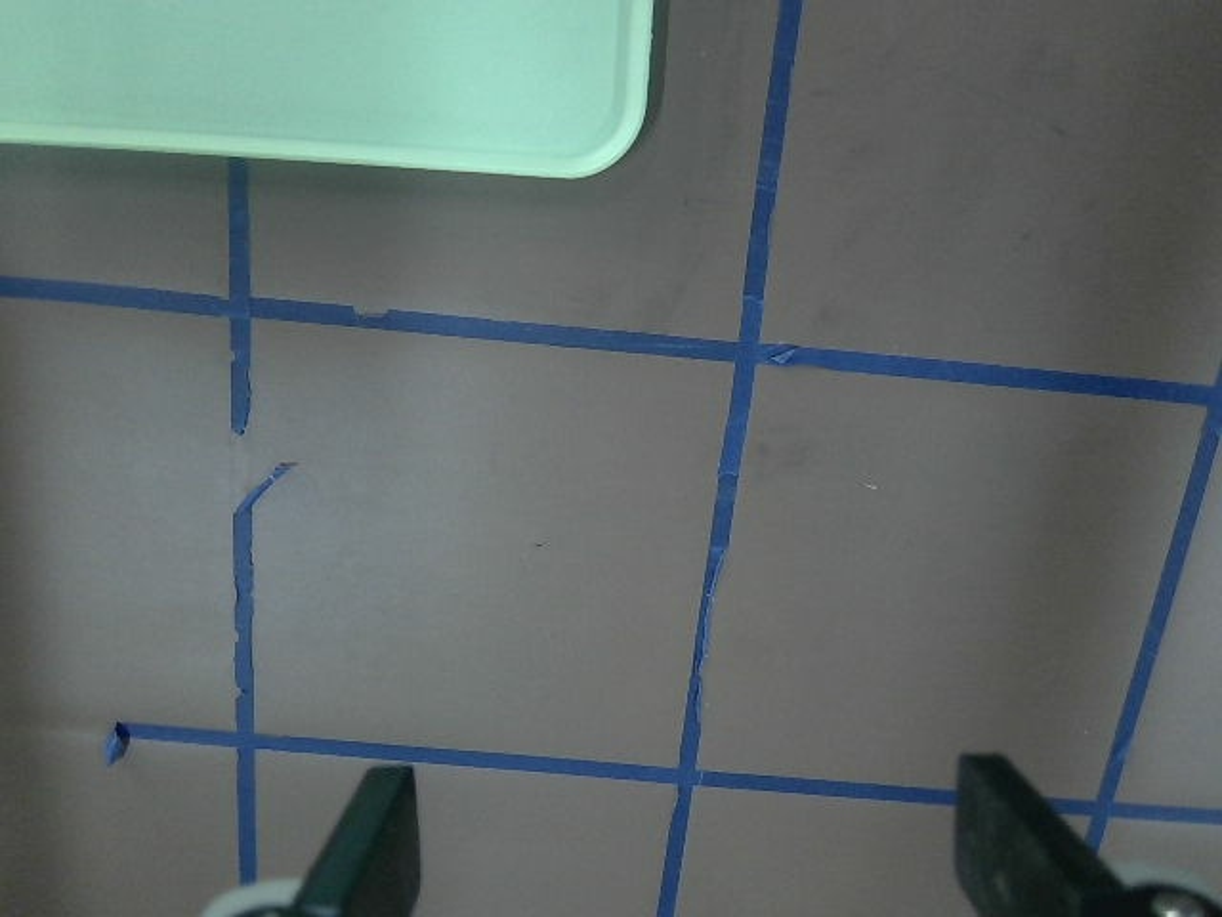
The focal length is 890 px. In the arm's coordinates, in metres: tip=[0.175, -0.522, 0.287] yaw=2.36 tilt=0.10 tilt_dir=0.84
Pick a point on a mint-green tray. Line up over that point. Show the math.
Mint-green tray: at (524, 86)
Spot straight below the gripper: (639, 459)
Offset right in the image ≈ -0.048 m
Offset up in the image ≈ 0.173 m
Image right, in the arm's axes = (cos(yaw), sin(yaw)) = (cos(2.36), sin(2.36)) = (-0.710, 0.704)
Image up, in the arm's axes = (-sin(yaw), cos(yaw)) = (-0.704, -0.710)
Move = offset right × image right + offset up × image up = -0.048 × (-0.710, 0.704) + 0.173 × (-0.704, -0.710) = (-0.088, -0.157) m
Goal = tip + move = (0.175, -0.522) + (-0.088, -0.157) = (0.087, -0.679) m
Distance to move = √((-0.088)² + (-0.157)²) = 0.180 m
Already lined up (within 0.02 m)? 0.180 ≥ 0.02, so no
